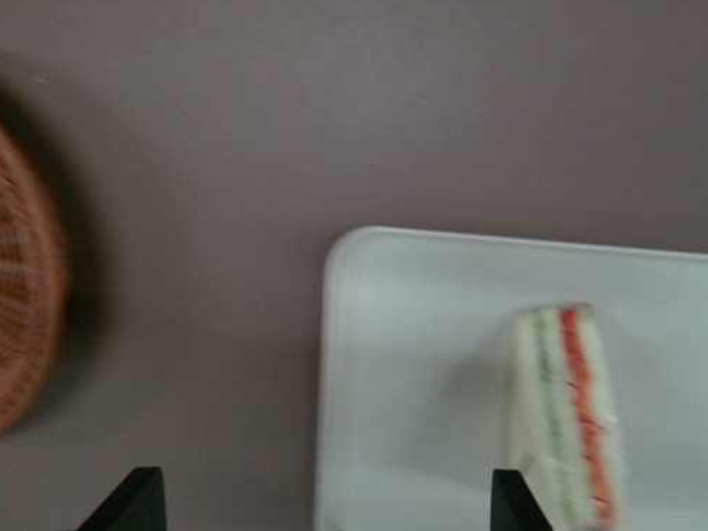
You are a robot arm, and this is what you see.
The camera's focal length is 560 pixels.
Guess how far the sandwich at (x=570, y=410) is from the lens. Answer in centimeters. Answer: 32.1 centimeters
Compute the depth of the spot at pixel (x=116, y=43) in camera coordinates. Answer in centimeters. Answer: 37.2 centimeters
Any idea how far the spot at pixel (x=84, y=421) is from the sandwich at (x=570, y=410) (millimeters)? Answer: 361 millimeters
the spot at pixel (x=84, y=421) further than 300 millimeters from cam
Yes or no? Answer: yes
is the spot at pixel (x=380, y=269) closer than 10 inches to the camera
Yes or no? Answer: no
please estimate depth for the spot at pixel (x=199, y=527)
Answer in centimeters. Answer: 44.2 centimeters
